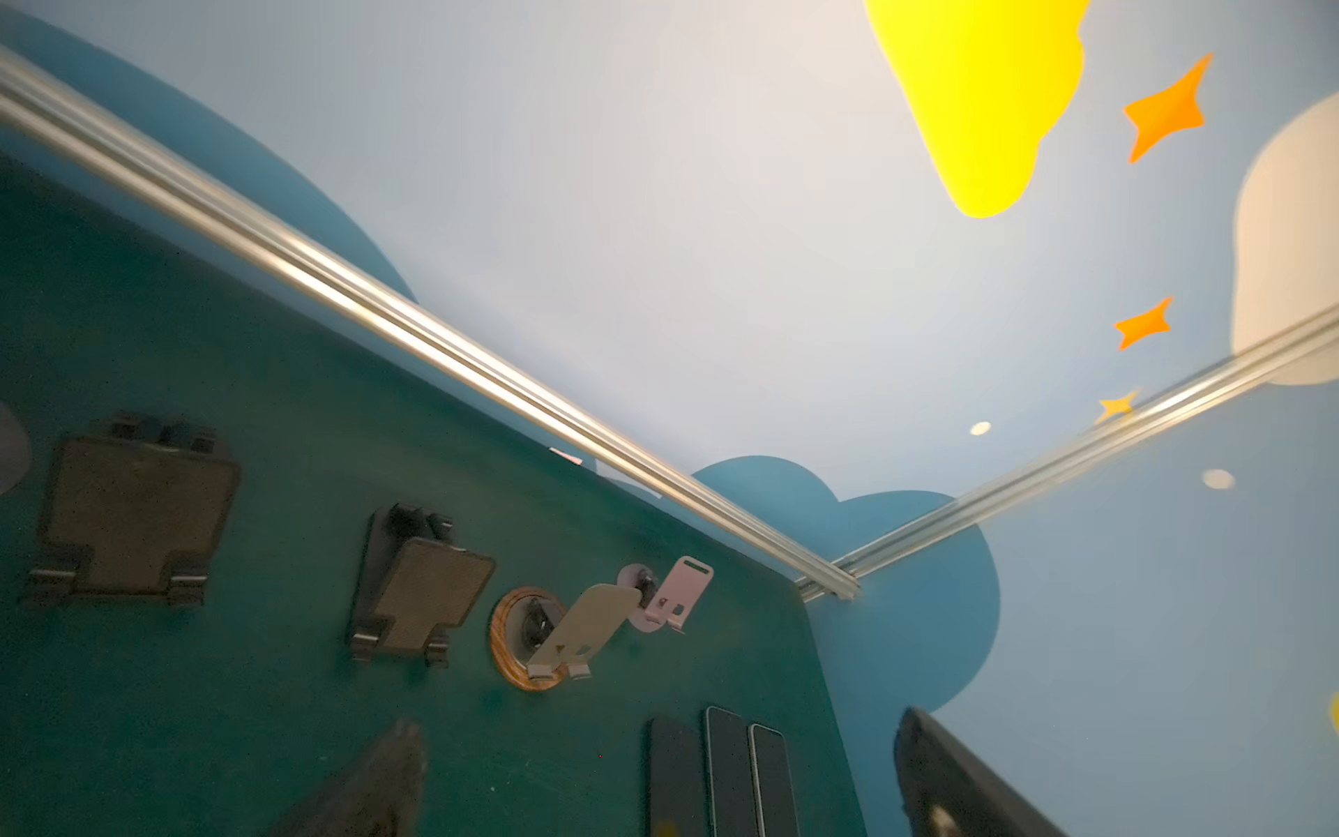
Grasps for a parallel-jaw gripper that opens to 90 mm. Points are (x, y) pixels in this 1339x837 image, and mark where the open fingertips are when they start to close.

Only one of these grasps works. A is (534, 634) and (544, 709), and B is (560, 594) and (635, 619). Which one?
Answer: B

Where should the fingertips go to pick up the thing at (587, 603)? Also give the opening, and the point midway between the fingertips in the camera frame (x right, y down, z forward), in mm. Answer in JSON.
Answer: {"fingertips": [[557, 605], [638, 614]], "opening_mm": 89, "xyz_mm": [-51, 116, 401]}

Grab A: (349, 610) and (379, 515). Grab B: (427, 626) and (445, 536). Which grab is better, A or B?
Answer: B

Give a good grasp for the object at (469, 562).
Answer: [[373, 566], [487, 601]]

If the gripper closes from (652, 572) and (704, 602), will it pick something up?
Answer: Yes

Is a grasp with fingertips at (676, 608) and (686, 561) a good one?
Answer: Yes

